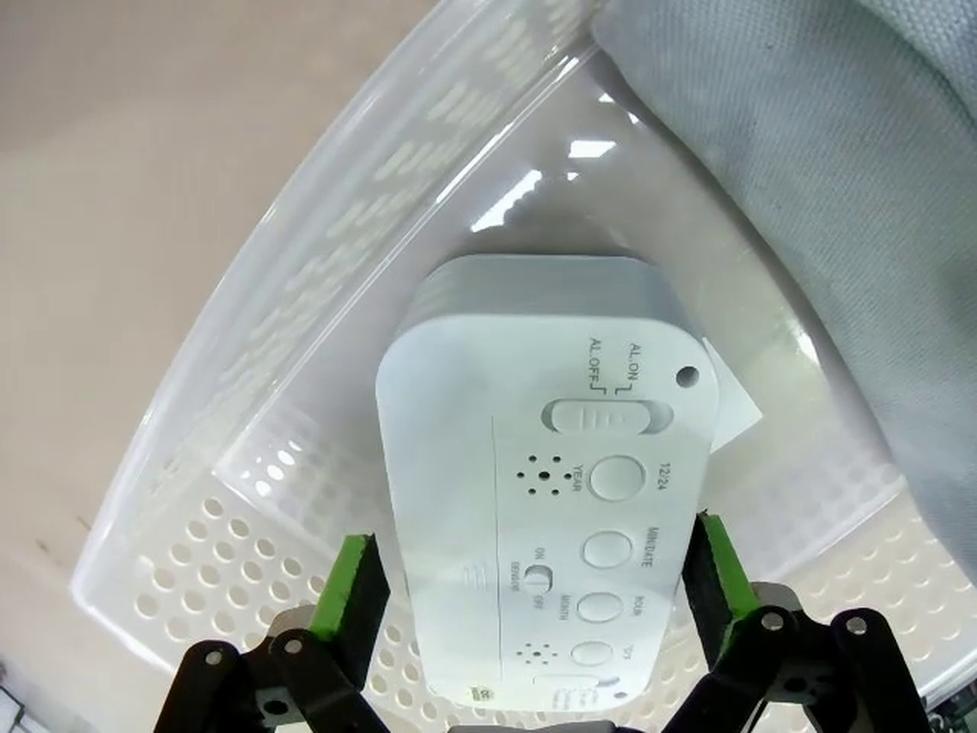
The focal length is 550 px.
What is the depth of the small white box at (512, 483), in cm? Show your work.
Actual size ~ 6.6 cm
Edge pixels: (388, 483), (701, 483)
Size in the image = 701 - 388 = 313 px
Depth = focal length * actual size / size in the image = 550 * 6.6 / 313 = 11.6 cm
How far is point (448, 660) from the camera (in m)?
0.137
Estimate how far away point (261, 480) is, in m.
0.182
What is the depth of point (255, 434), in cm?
17.4
